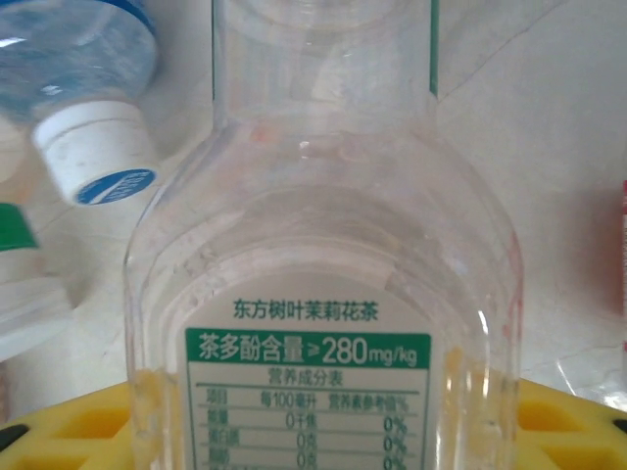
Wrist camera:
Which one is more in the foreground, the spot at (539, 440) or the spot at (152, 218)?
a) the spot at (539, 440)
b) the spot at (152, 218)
a) the spot at (539, 440)
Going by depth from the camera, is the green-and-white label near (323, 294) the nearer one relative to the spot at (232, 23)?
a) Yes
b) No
a) Yes
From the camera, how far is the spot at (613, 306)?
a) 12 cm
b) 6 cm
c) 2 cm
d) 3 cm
a) 12 cm
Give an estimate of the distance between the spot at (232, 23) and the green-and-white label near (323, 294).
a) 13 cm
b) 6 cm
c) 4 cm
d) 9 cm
a) 13 cm
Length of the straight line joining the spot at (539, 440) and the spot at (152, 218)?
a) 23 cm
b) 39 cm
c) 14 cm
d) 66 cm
c) 14 cm
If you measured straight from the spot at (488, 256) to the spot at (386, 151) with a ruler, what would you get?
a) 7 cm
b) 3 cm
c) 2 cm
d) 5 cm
d) 5 cm
